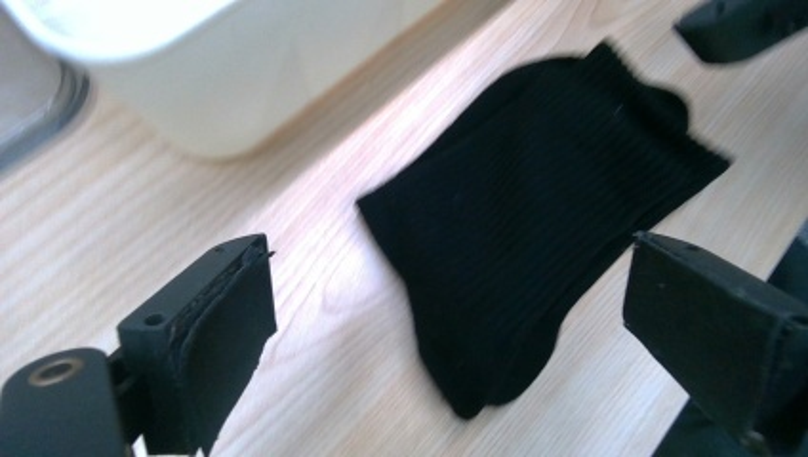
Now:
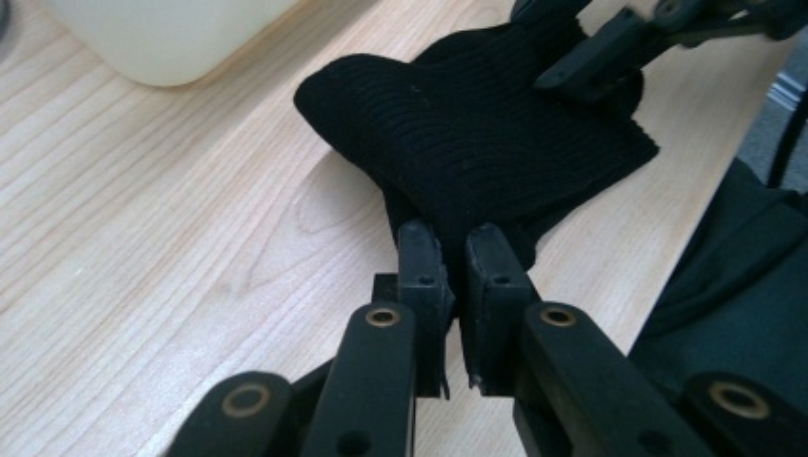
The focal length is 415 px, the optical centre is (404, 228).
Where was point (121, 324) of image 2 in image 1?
hidden
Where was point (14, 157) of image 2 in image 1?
[80, 220]
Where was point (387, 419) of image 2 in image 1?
on the gripper
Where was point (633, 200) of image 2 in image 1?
hidden
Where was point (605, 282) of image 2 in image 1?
[626, 385]
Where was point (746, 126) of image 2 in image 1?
[799, 223]
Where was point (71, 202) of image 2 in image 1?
[123, 266]
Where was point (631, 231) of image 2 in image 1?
hidden
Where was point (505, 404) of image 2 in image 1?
out of view
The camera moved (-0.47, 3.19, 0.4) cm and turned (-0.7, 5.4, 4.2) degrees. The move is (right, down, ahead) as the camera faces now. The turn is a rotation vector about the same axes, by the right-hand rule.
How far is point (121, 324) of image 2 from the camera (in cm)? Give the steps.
Same point in image 1: hidden, so can't triangulate
Depth by eye ≈ 14.2 cm
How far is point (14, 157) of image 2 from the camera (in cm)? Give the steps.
Same point in image 1: (80, 220)
Lens distortion: small
Corrected for the turn = (80, 220) rotated by (0.7, -5.4, -4.2) degrees = (12, 241)
Shift in y = 241 − 157 = 84 px
Pixels from centre = 241 − 228 = 13 px
Depth = (focal length × move down − pixels from centre × move ahead) / shift = (415 × 3.19 − 13 × 0.4) / 84 = (1323.85 − 5.2) / 84 = 1318.65 / 84 = 15.7 cm
